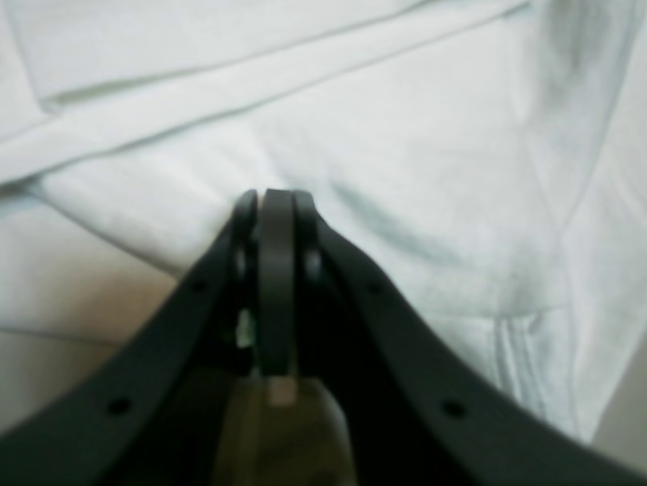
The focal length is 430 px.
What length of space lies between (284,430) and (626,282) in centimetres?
11.4

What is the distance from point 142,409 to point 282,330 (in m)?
0.039

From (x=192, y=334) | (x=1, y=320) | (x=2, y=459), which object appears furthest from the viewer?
(x=1, y=320)

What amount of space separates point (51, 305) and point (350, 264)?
8.3cm

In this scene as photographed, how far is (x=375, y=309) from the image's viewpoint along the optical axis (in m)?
0.079

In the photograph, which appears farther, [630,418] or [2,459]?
[630,418]

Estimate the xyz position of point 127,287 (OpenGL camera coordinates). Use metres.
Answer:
(-0.052, -0.012, -0.108)

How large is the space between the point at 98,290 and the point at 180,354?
0.056m

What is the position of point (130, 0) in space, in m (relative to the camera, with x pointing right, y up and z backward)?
(-0.053, 0.066, -0.114)

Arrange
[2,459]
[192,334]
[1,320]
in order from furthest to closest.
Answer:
[1,320] → [192,334] → [2,459]

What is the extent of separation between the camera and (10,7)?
10.9cm

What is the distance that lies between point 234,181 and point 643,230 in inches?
5.00

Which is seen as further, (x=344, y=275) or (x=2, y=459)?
(x=344, y=275)

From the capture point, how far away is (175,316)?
74 millimetres

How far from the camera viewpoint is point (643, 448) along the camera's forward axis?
0.148 metres

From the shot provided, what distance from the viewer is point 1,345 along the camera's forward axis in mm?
107

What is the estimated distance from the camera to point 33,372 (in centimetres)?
10.9

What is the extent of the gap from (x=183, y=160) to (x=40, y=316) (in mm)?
58

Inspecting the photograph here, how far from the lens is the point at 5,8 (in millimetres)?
109

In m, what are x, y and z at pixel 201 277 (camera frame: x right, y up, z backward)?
(-0.025, -0.007, -0.085)

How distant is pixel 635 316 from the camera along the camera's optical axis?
0.458 ft

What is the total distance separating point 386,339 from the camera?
7.1 cm
